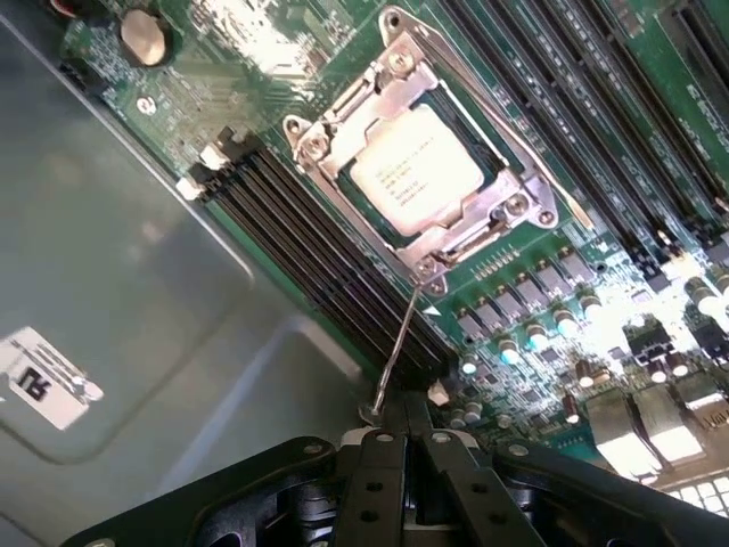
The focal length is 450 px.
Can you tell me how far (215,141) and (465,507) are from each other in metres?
0.178

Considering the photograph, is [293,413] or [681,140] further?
[293,413]

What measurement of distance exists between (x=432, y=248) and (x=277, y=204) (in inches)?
2.82

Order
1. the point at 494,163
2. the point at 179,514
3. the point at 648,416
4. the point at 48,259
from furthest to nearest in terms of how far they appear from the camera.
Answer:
the point at 648,416 → the point at 494,163 → the point at 48,259 → the point at 179,514

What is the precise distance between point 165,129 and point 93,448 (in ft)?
0.455

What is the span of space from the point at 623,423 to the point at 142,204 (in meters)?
0.229

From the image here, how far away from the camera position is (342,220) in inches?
7.97

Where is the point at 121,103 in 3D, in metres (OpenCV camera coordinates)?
(-0.110, -0.080, 0.202)

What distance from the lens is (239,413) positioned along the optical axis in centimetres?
17.3

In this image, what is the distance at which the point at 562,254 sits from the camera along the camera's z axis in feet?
0.595

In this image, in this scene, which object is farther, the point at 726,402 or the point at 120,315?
the point at 726,402

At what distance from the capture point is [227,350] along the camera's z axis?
185 mm

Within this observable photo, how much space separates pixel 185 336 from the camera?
0.173 metres

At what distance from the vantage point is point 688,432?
0.181 meters

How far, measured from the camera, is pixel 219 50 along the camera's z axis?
0.590 feet

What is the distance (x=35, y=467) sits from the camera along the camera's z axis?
11.7 centimetres

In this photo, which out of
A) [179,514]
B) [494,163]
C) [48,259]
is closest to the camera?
[179,514]

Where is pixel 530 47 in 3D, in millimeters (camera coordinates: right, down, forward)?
(56, -78, 151)

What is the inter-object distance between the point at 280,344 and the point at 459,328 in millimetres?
85

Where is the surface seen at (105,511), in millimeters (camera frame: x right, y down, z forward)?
(-72, 65, 123)

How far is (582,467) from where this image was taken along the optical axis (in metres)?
0.093

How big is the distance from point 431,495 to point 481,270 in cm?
11.7
